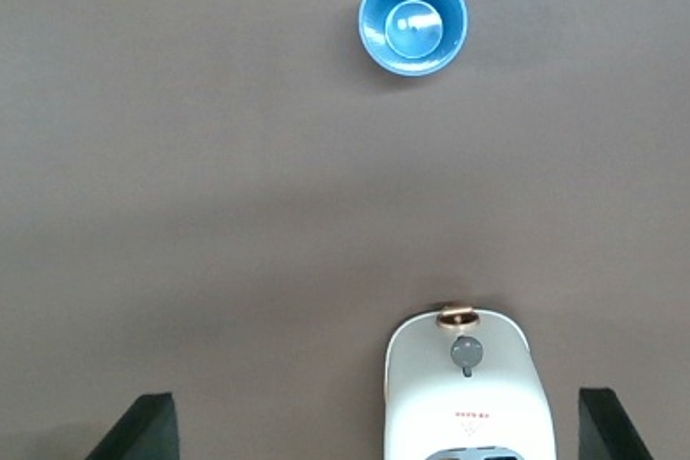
<question>Give the up/down error between the gripper's forward axis and the toaster seen at (x=463, y=436), measured in the wrist camera view. Tell me briefly.</question>
<answer>Move 18.6 cm down.</answer>
<question>How far should I advance the hand so its fingertips are level with the toaster seen at (x=463, y=436)? Tell me briefly.</question>
<answer>The toaster seen at (x=463, y=436) is 31.8 cm ahead.</answer>
<question>In this wrist-cam shot, is the toaster seen at (x=463, y=436) on the left or the right side of the fingers? Tell me briefly.</question>
<answer>That's right.</answer>
